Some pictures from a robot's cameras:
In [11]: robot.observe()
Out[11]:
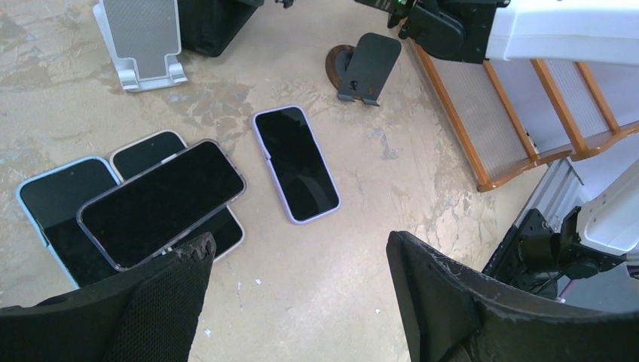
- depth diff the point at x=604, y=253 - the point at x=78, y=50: 8.3cm
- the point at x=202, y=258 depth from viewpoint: 13.1cm
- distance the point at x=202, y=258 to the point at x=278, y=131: 30.0cm
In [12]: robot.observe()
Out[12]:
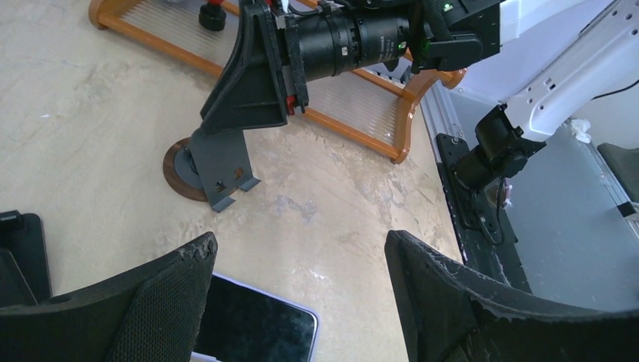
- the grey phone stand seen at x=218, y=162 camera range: 35.0cm
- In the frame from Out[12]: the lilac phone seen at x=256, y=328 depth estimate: 31.7cm
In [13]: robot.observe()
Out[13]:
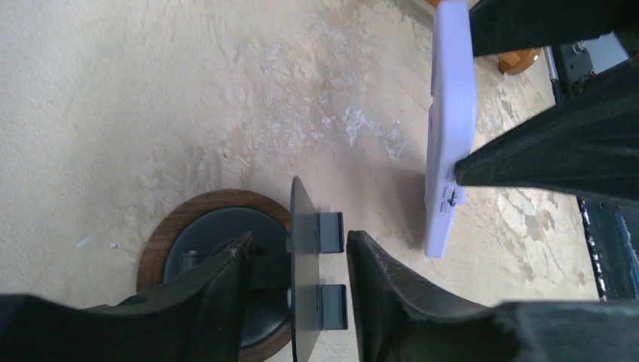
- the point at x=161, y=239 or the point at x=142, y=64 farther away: The point at x=142, y=64
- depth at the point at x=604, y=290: 32.1cm
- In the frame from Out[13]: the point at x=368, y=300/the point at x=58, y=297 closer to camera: The point at x=368, y=300
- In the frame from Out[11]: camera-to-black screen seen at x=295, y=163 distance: 41.5cm
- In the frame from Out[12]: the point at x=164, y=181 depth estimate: 37.1cm
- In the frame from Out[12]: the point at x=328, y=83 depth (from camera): 56.8cm
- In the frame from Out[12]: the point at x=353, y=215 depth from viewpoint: 45.0cm
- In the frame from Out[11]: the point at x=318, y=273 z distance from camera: 40.1cm
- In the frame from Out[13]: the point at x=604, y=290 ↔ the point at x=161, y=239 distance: 40.4cm
